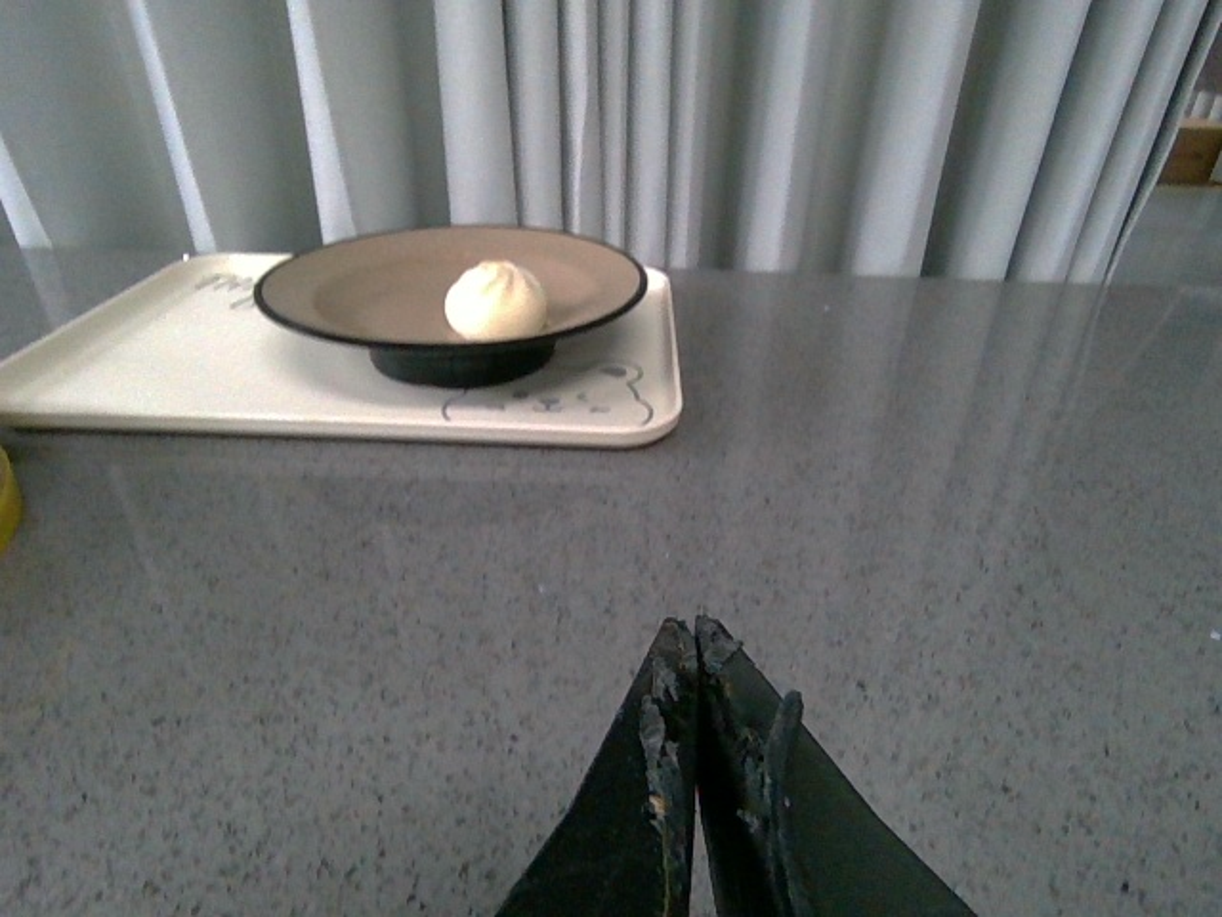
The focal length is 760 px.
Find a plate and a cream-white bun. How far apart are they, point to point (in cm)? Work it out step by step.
Plate: at (371, 291), depth ≈ 50.2 cm
Cream-white bun: at (499, 300), depth ≈ 42.4 cm
Gap in the image plane ≈ 9.9 cm
Depth gap = 50.2 − 42.4 = 7.8 cm
Total distance = √(gap in the image plane² + depth gap²) = √(9.9² + 7.8²) = 12.6 cm
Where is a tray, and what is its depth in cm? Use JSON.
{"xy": [180, 354], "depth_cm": 47.2}
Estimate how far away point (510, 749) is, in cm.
22.9
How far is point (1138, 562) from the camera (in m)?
0.316
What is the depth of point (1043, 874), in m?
0.199
